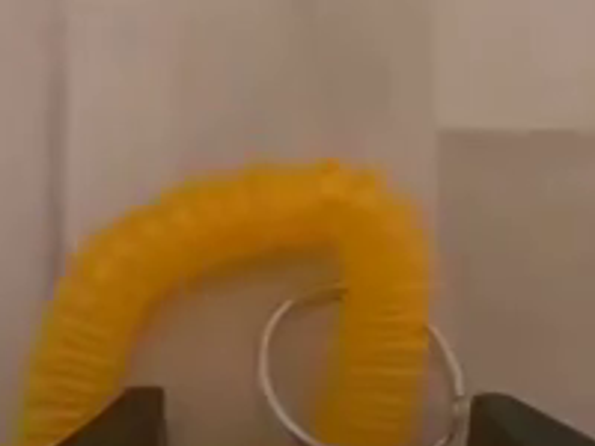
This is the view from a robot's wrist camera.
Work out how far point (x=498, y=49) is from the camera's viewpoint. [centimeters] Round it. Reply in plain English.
The estimated depth of point (x=498, y=49) from the camera is 13 centimeters.
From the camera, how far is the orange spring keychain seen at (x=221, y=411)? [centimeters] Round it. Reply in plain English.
The orange spring keychain seen at (x=221, y=411) appears at a camera distance of 11 centimeters.
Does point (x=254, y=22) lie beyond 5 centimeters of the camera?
yep
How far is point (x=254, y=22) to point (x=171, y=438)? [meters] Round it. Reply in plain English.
The straight-line distance between point (x=254, y=22) and point (x=171, y=438) is 0.05 meters.
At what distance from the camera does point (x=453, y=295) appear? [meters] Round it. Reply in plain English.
Point (x=453, y=295) sits 0.12 meters from the camera.
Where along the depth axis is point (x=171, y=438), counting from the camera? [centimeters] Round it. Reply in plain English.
From the lens, point (x=171, y=438) is about 11 centimeters away.
